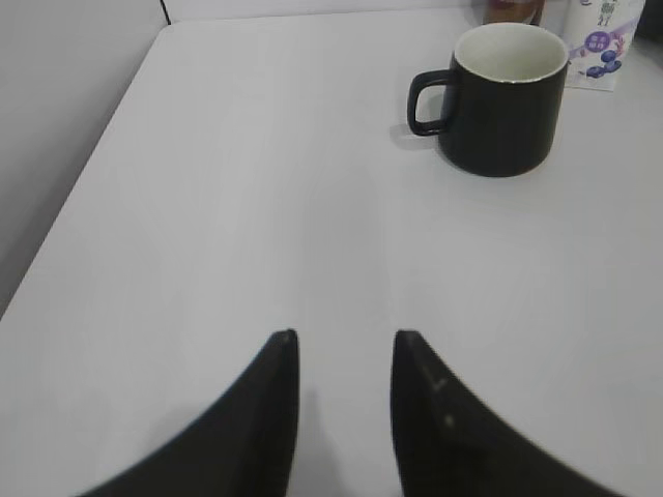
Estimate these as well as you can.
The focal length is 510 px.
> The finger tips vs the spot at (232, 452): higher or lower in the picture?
Higher
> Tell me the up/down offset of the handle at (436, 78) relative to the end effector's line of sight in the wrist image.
4.3 centimeters up
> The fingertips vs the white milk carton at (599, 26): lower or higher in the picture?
Lower
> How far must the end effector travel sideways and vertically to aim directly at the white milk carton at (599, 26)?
21.9 centimeters right, 7.8 centimeters up
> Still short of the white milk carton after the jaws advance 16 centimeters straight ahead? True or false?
True
